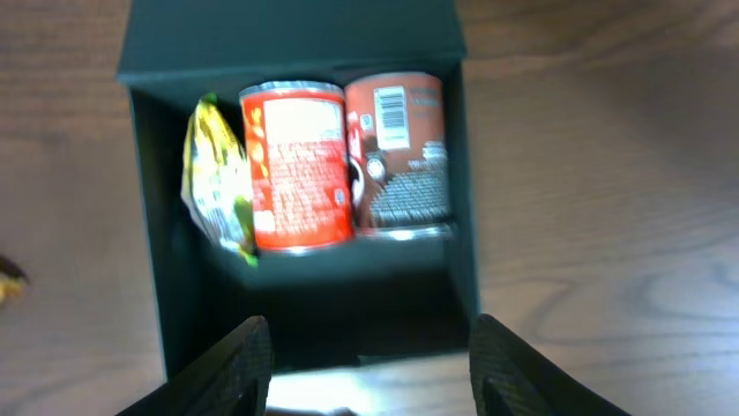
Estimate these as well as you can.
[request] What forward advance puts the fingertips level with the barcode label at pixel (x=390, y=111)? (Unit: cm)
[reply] 16.4 cm
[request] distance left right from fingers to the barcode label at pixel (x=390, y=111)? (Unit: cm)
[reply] 1.4 cm right
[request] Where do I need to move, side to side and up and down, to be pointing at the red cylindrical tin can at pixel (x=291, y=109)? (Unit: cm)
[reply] 4.6 cm left / 3.0 cm up
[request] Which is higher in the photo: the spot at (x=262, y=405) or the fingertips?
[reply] the fingertips
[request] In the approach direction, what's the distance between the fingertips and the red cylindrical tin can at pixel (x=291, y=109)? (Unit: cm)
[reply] 16.0 cm
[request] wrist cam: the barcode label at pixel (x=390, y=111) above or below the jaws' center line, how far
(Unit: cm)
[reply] 2.8 cm up
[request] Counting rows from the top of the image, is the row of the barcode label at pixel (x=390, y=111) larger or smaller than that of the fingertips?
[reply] smaller
